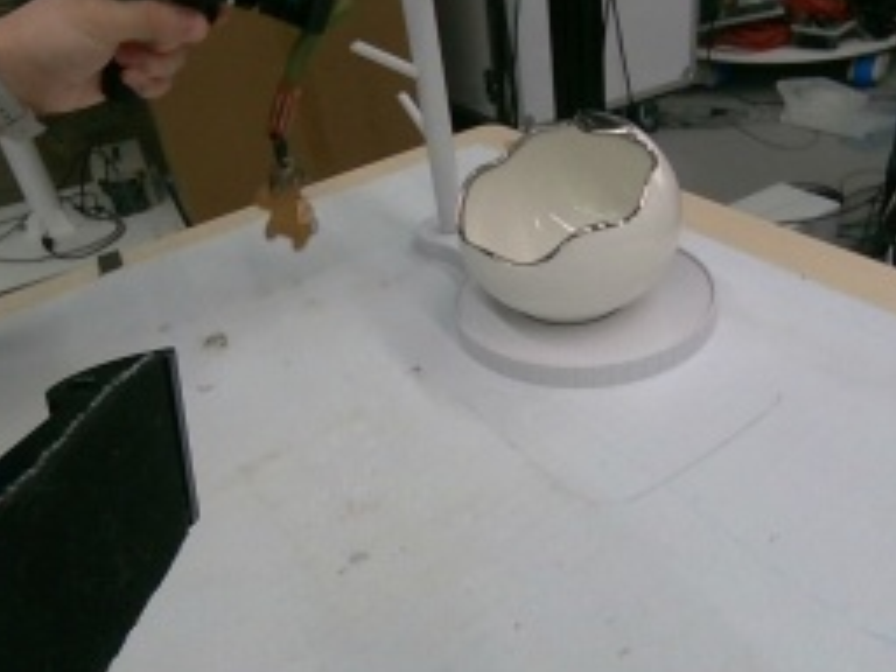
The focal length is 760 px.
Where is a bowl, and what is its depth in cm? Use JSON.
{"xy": [568, 208], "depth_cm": 49.4}
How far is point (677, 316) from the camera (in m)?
0.454
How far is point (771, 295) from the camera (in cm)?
48.8
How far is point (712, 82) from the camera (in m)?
2.890
